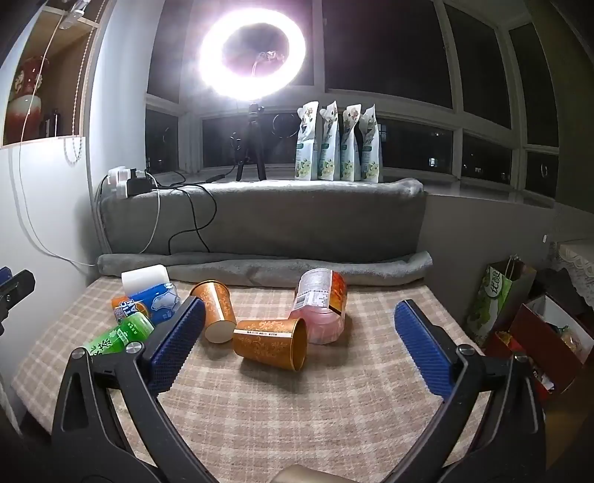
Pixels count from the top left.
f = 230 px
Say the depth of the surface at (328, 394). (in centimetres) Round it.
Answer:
About 22 centimetres.
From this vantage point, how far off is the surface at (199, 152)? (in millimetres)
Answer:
Maybe 1148 millimetres.
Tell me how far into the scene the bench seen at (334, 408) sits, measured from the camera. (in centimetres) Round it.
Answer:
It's 20 centimetres away.
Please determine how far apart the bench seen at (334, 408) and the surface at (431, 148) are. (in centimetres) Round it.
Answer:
About 142 centimetres apart.
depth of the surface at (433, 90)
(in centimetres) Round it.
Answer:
Roughly 101 centimetres from the viewpoint.
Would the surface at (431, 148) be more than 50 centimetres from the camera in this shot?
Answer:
Yep
